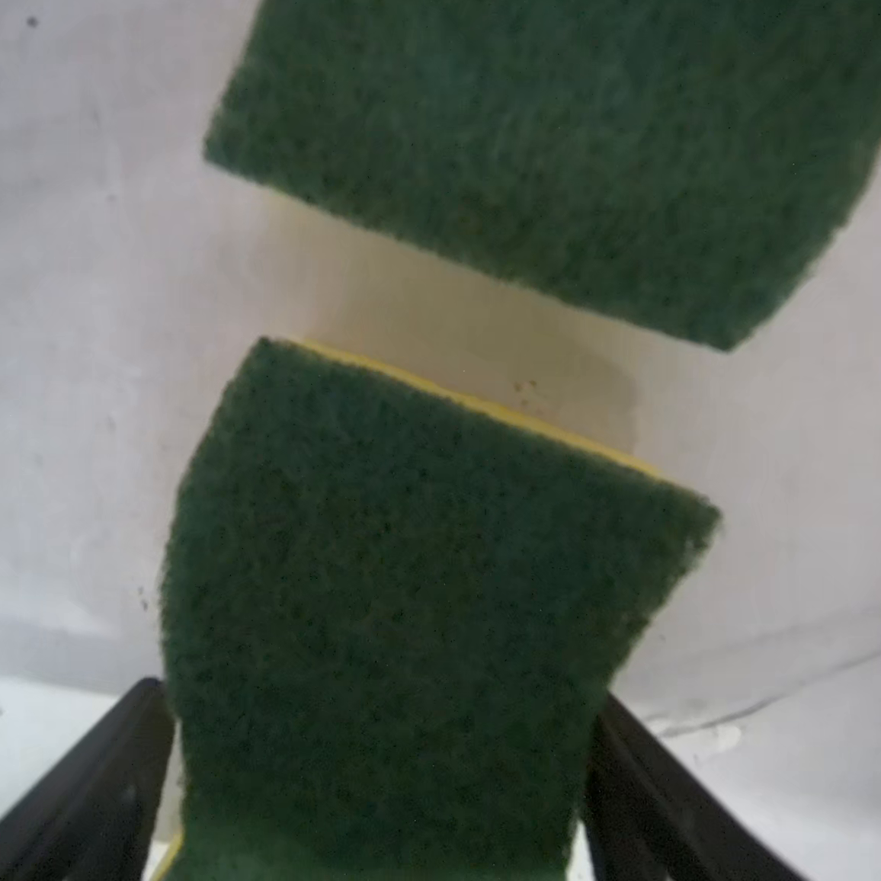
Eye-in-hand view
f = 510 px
Distance and direction, both horizontal and vertical, from the gripper's aim to the sponge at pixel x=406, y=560? I need it in inches. Number only. Positive means right and down.
(0.2, -1.6)
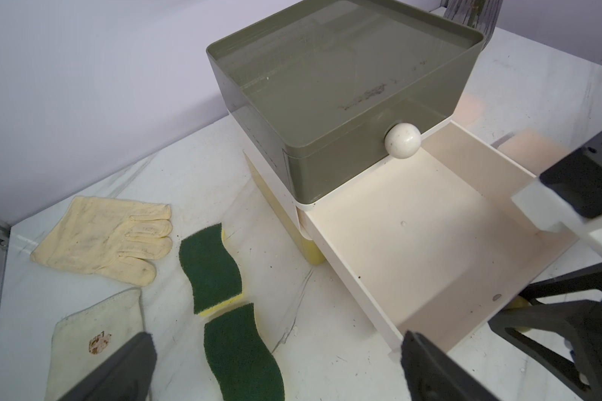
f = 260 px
Distance and direction, both horizontal and vertical, from the gripper's aim to the stained cloth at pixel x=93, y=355? I need it in inches. Number only. Count right and down as positive.
(-9.8, 9.4)
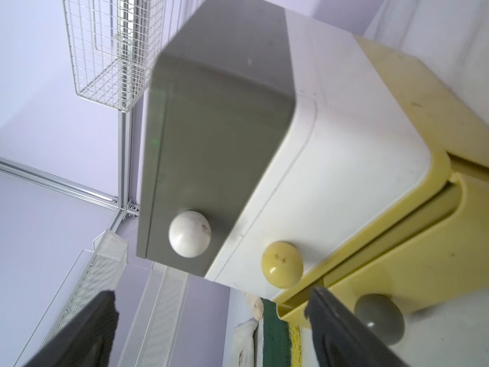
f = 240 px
Distance and direction, both horizontal and vertical, from the gripper's aim to the knob? I need it in inches. Number only. Use signs: + is right and down.
(4.4, 2.5)
